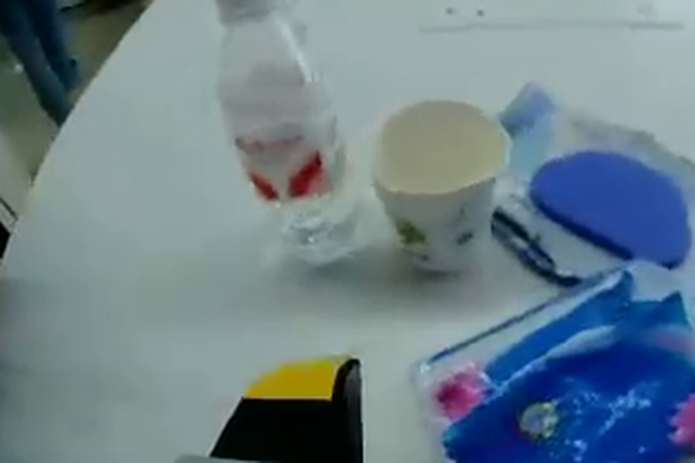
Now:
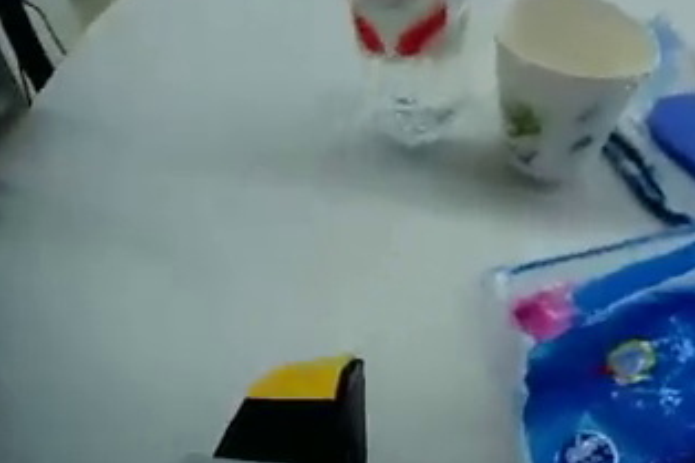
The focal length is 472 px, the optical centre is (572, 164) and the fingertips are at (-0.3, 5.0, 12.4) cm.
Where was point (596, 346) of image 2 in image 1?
[504, 415]
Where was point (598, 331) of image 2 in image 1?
[500, 402]
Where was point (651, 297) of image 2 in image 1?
[543, 366]
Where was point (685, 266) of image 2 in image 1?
[571, 330]
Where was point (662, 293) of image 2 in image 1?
[552, 360]
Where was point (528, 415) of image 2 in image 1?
out of view
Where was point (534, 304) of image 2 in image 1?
[454, 385]
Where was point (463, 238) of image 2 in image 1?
[383, 338]
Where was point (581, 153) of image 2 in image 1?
[468, 244]
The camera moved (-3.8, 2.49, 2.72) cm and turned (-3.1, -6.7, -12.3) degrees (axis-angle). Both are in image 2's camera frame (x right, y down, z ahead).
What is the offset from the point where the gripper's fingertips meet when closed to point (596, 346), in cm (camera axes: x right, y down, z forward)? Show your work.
In image 1: (504, 415)
Lens distortion: too large to triangulate
Depth ≈ 16.2 cm
Right of the camera ≈ 0.9 cm
Down from the camera ≈ 6.6 cm
Offset = (right, down, depth) − fingertips = (0.9, 6.6, 16.2) − (-0.3, 5.0, 12.4) = (1.2, 1.6, 3.8) cm
Between the fingers? no
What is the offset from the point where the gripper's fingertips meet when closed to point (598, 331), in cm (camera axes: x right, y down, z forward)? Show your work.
In image 1: (500, 402)
Lens distortion: too large to triangulate
Depth ≈ 16.1 cm
Right of the camera ≈ 0.9 cm
Down from the camera ≈ 5.9 cm
Offset = (right, down, depth) − fingertips = (0.9, 5.9, 16.1) − (-0.3, 5.0, 12.4) = (1.2, 0.9, 3.7) cm
Between the fingers? no
